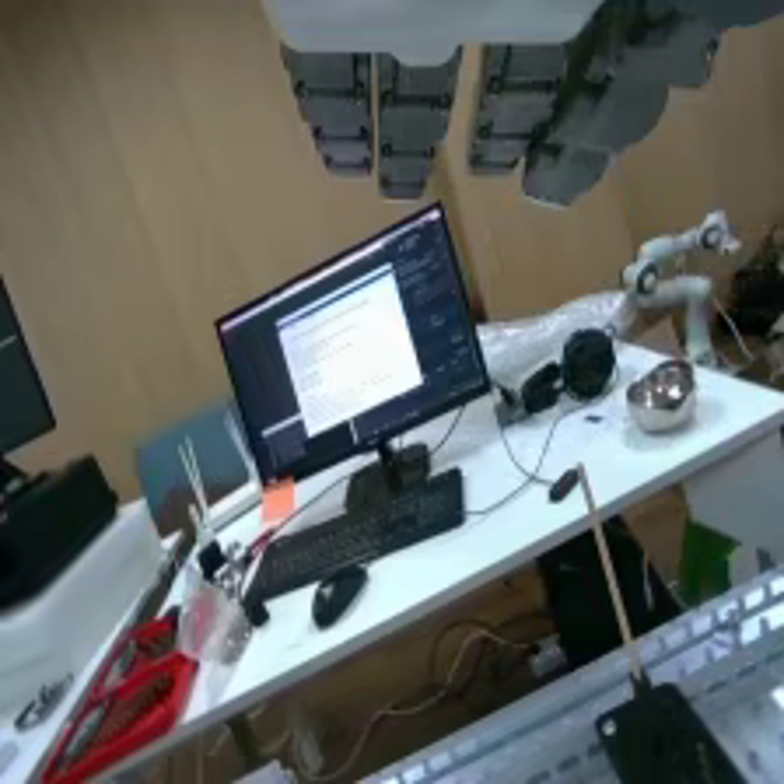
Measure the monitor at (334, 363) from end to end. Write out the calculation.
True span ≈ 52.8 cm
Edges: (243, 411), (464, 296)
Span in pixels = √((464 − 243)² + (411 − 296)²) = 249 px
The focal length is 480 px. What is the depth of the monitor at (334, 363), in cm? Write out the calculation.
Distance from the camera = focal length × true span ÷ span in pixels = 480 × 52.8 ÷ 249 = 101.8 cm
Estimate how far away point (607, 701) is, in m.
0.406
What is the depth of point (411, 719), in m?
1.550
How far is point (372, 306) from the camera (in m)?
1.051
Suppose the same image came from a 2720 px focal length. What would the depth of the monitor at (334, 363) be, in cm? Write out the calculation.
Distance from the camera = focal length × true span ÷ span in pixels = 2720 × 52.8 ÷ 249 = 576.8 cm
